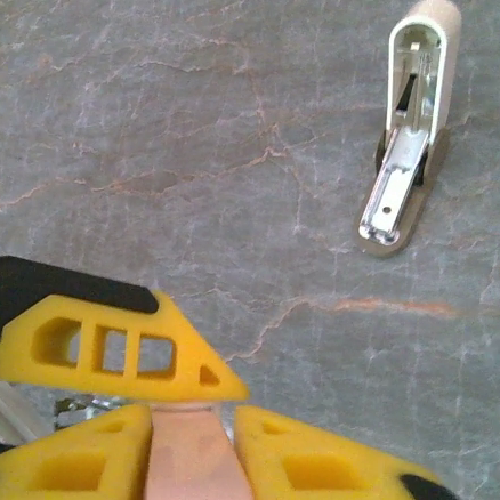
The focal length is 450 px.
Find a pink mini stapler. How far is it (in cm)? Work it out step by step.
Location: (190, 491)
Edges: (148, 470), (242, 470)
Apparent span = 242 - 148 = 94 px
Physical span ~ 1.4 cm
Depth = focal length * physical span / apparent span = 450 * 1.4 / 94 = 6.7 cm
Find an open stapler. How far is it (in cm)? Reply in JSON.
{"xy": [405, 159], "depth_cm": 21.0}
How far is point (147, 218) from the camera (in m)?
0.32
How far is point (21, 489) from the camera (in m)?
0.06
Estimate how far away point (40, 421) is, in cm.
34.0
